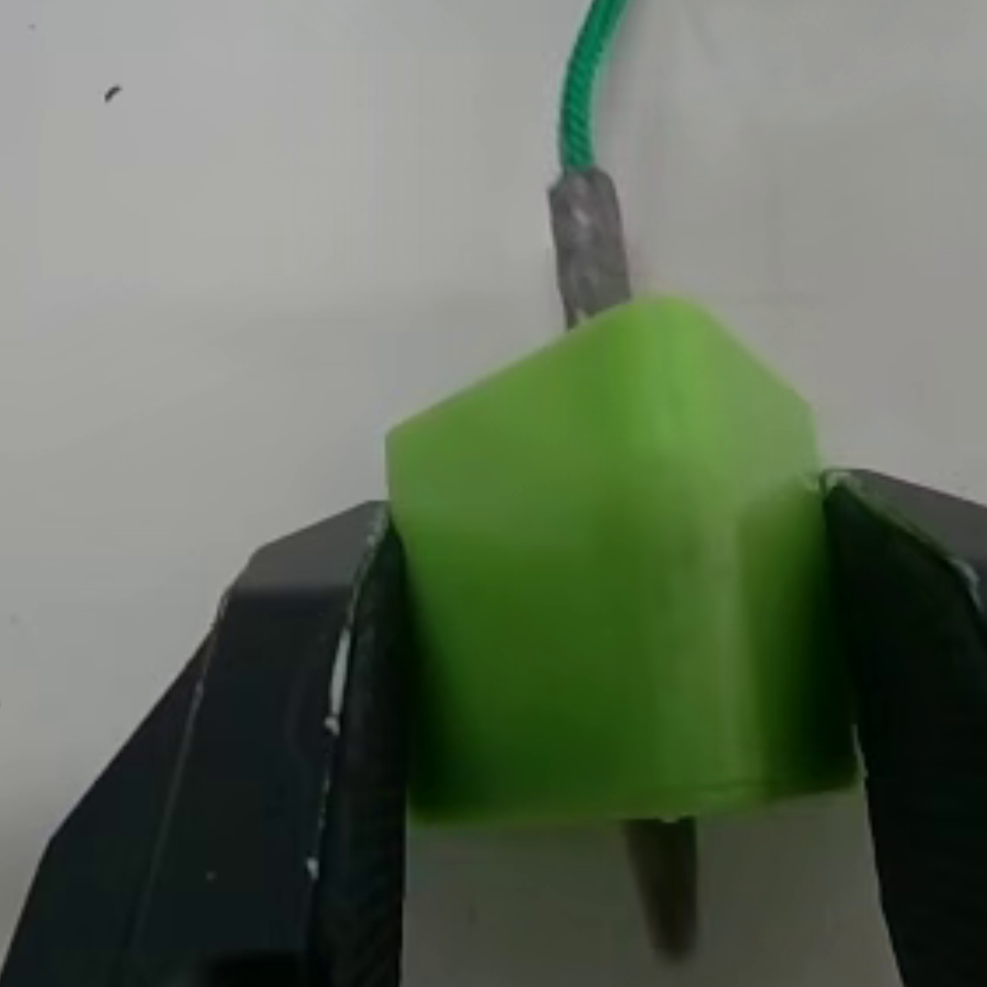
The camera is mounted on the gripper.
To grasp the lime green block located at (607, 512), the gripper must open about 3 centimeters.
